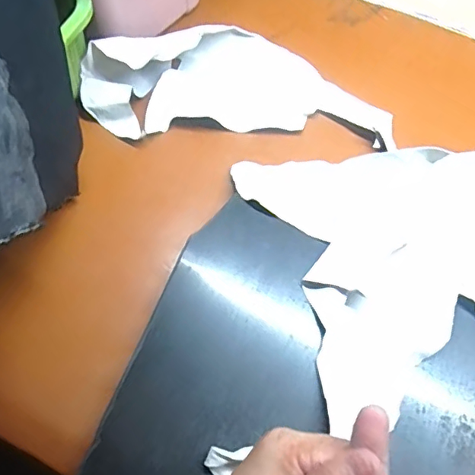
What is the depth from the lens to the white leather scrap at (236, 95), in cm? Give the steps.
Opposite edges: (80, 101), (389, 113)
True span across the view ≈ 31.5 cm
Span in the image = √((389 - 80)² + (113 - 101)²) = 309 px
Focal length ≈ 500 px
Depth = focal length · true span / span in the image = 500 · 31.5 / 309 = 51.0 cm
